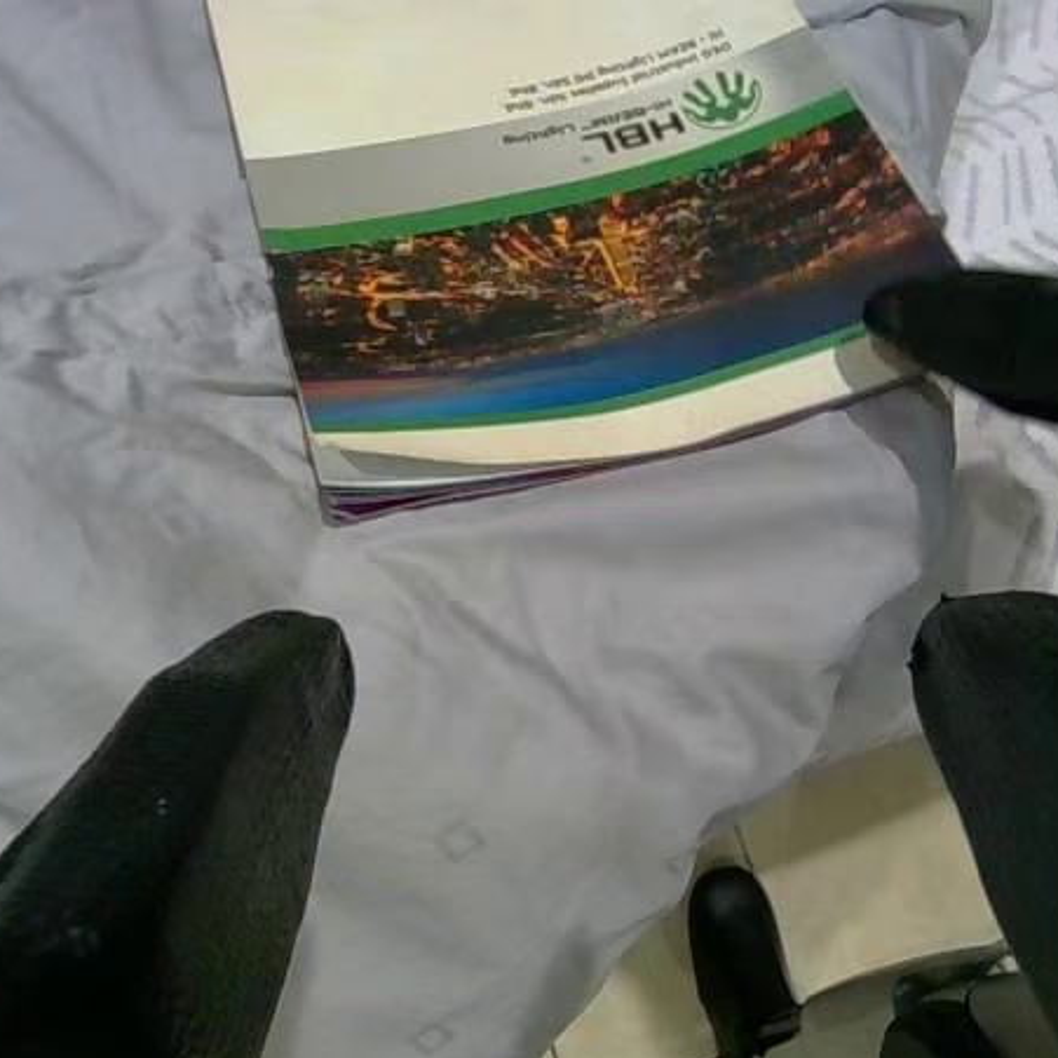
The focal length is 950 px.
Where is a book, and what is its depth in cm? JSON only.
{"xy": [582, 235], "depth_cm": 29.5}
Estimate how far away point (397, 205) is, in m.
0.291
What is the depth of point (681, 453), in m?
0.269
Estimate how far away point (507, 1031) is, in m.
0.260
